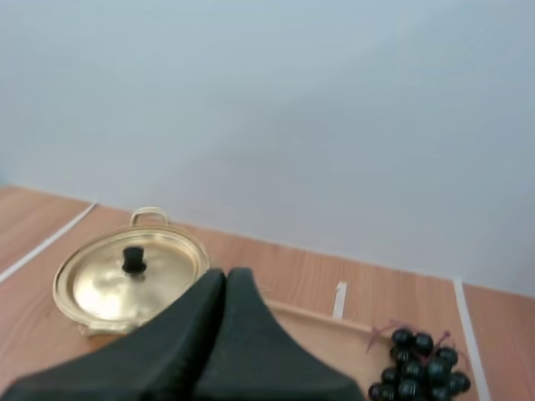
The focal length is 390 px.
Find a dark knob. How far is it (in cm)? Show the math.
Pixel: (134, 264)
Opposite edges: (134, 247), (134, 273)
Apparent size = 273 - 247 = 26 px
Actual size ≈ 3.0 cm
Depth = focal length · actual size / apparent size = 390 · 3.0 / 26 = 45.0 cm
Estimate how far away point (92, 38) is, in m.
0.540
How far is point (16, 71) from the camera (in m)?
0.602
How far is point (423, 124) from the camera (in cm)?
47.7
